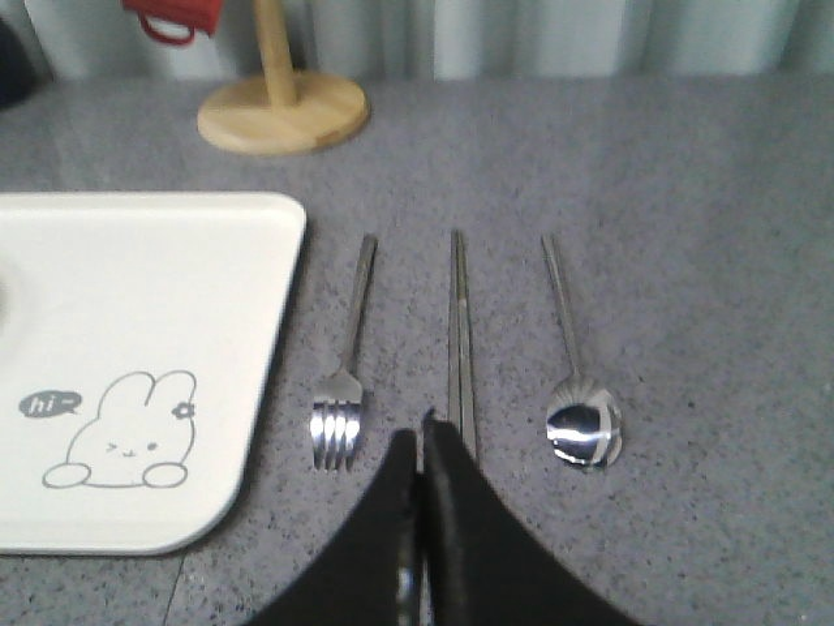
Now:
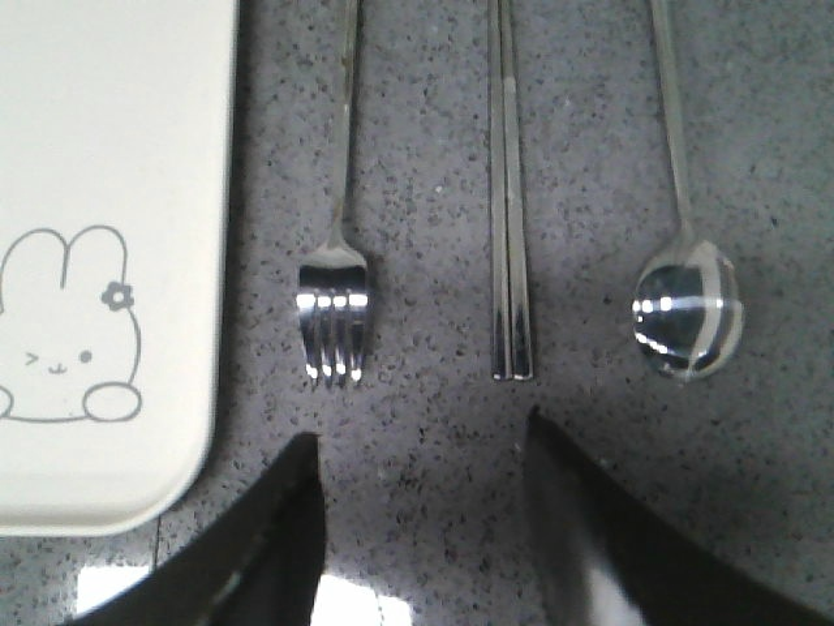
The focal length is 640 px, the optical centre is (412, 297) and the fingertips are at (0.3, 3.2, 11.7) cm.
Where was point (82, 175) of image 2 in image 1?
[175, 343]
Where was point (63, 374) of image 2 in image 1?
[132, 457]
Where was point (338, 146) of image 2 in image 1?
[349, 332]
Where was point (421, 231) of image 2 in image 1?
[401, 379]
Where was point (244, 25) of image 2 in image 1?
[297, 273]
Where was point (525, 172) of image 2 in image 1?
[473, 348]
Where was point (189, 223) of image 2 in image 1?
[243, 370]
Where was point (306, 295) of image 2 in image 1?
[318, 405]
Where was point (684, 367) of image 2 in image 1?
[585, 460]
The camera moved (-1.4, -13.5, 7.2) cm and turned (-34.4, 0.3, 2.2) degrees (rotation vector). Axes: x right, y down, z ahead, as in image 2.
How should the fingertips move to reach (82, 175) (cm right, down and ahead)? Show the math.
Match in image 1: (175, 343)
Lens distortion: small
Without the rotation = (175, 343) rotated by (34.4, -0.3, -2.2) degrees = (129, -65)
Disparity in y = -65 - 175 = -240 px
Pixels from centre = -65 - 297 = -362 px
Depth = (focal length × move down - pixels from centre × move ahead) / disparity = (640 × (-13.5) - (-362) × 7.2) / (-240) = (-8640 - (-2606.4)) / (-240) = -6033.6 / (-240) = 25.1 cm
Right of the camera ≈ -12.8 cm
Down from the camera ≈ -4.7 cm
From the fingertips = (right, down, depth) - fingertips = (-12.8, -4.7, 25.1) - (0.3, 3.2, 11.7) = (-13.1, -7.9, 13.4) cm
Between the fingers? no
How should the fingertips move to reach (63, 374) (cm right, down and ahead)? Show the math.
Match in image 1: (132, 457)
Lens distortion: small
Without the rotation = (132, 457) rotated by (34.4, -0.3, -2.2) degrees = (118, 71)
Disparity in y = 71 - 374 = -303 px
Pixels from centre = 71 - 297 = -226 px
Depth = (focal length × move down - pixels from centre × move ahead) / disparity = (640 × (-13.5) - (-226) × 7.2) / (-303) = (-8640 - (-1627.2)) / (-303) = -7012.8 / (-303) = 23.1 cm
Right of the camera = (x - centre x) × depth / focal length = (63 - 412) × 23.1 / 640 = -12.6 cm
Down from the camera = (y - centre y) × depth / focal length = (374 - 297) × 23.1 / 640 = 2.8 cm
From the fingertips = (right, down, depth) - fingertips = (-12.6, 2.8, 23.1) - (0.3, 3.2, 11.7) = (-12.9, -0.4, 11.4) cm
Between the fingers? no
